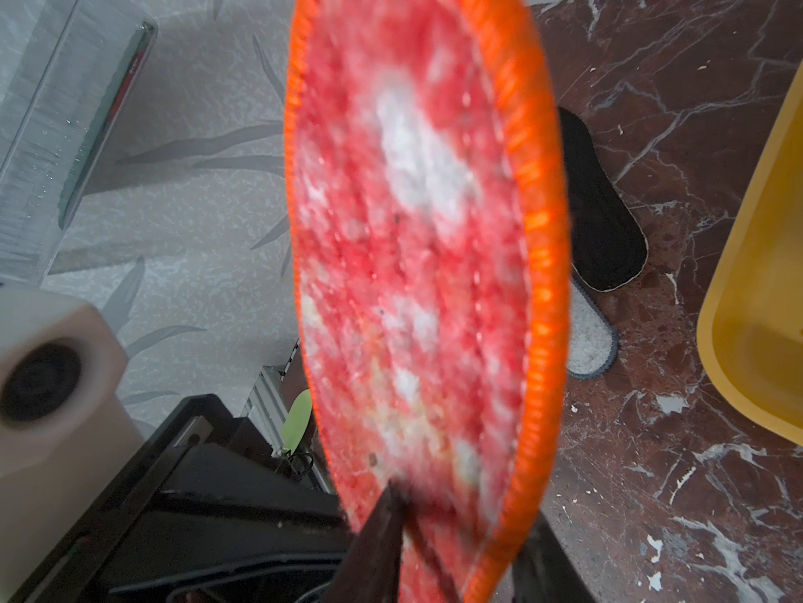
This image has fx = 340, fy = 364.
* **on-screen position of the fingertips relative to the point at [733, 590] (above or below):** above
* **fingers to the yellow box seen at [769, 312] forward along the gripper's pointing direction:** 155 millimeters
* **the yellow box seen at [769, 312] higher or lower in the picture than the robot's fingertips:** higher
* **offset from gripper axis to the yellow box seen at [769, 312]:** 228 millimeters right / 27 millimeters down
